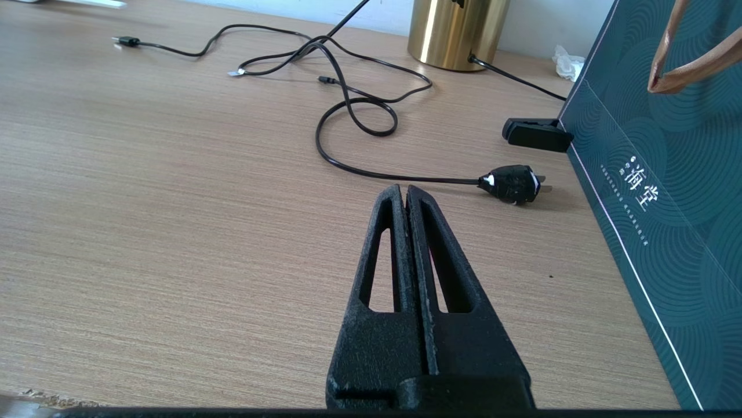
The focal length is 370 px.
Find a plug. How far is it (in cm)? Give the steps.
Location: (511, 182)
Opposite edges: (477, 184), (541, 184)
Apparent size = 541 - 477 = 64 px
Physical size ≈ 5.2 cm
Depth = focal length * physical size / apparent size = 370 * 5.2 / 64 = 30.1 cm
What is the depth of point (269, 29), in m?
0.544
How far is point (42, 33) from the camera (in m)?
0.445
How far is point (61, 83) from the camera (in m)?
0.368
